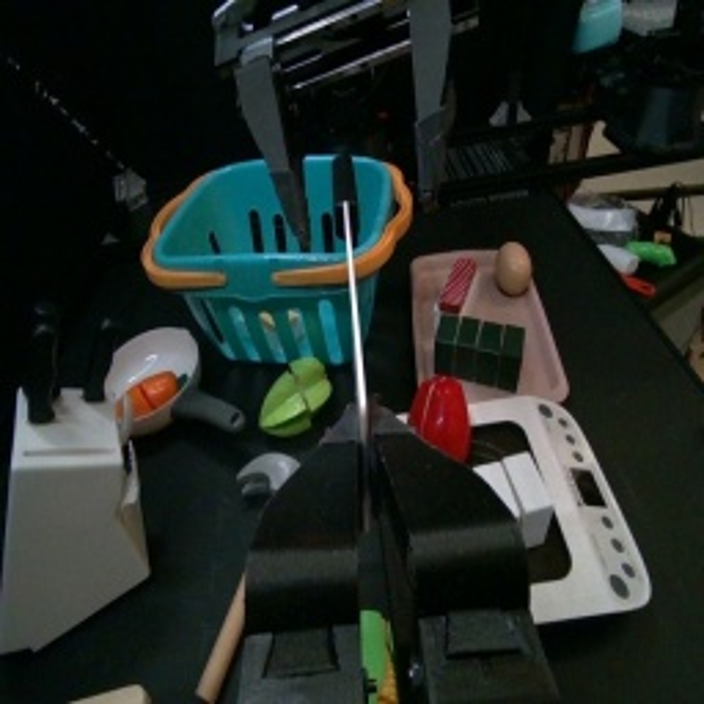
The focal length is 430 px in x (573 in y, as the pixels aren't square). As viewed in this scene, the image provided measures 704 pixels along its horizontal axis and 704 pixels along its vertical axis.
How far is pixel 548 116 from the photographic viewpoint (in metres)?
0.764

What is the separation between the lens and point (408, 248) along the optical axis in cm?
59.0

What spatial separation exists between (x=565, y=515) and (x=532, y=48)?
25.25 inches

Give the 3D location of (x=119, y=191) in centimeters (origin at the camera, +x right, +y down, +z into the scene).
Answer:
(-40.5, -21.4, 74.3)

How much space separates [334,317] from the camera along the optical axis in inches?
16.25

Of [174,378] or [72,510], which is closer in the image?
[72,510]

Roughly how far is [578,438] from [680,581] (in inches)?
3.97

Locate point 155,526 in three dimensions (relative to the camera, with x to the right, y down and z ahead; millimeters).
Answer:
(-170, 111, 369)

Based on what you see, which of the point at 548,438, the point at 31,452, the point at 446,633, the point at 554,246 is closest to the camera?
the point at 446,633

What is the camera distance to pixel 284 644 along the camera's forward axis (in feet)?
0.229

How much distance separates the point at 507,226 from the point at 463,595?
1.954 ft

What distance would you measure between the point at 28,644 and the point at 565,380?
0.475 metres

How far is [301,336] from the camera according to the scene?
1.428ft

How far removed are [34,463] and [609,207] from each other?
99.4cm

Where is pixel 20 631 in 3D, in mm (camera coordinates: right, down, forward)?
(-233, 145, 300)

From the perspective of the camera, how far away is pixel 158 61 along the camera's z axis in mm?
685

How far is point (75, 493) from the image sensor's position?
0.924 feet

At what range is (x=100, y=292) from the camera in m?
0.600

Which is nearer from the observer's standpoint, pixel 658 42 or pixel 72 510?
pixel 72 510

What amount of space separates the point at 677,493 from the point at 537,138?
0.564 meters

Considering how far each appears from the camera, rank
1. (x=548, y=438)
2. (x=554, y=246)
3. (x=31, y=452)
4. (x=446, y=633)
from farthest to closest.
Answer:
(x=554, y=246), (x=548, y=438), (x=31, y=452), (x=446, y=633)

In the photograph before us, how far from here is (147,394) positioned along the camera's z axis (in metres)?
0.425

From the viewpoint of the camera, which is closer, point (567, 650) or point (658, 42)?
point (567, 650)
